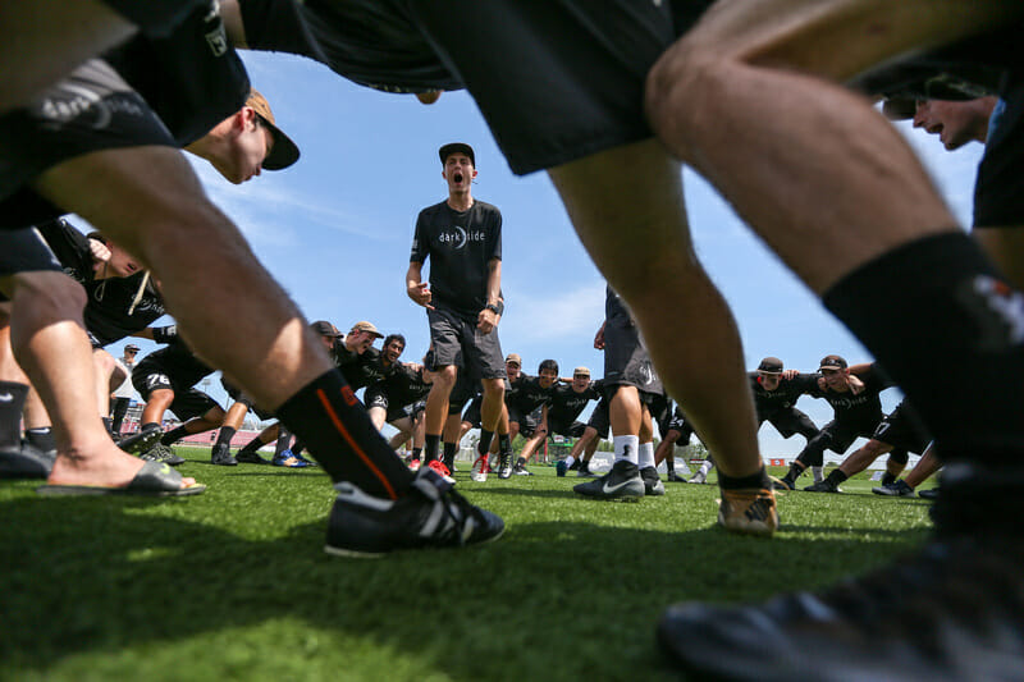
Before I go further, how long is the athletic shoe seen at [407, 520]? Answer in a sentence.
Measured along its longest side, the athletic shoe seen at [407, 520] is about 237 mm.
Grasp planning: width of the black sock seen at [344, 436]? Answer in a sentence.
The estimated width of the black sock seen at [344, 436] is 91 mm.
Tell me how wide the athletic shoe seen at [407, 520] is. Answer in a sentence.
The athletic shoe seen at [407, 520] is approximately 103 mm in width.
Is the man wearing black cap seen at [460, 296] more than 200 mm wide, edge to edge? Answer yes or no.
yes
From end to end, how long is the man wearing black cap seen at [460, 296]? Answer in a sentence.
Physically, the man wearing black cap seen at [460, 296] is about 1661 mm in length.
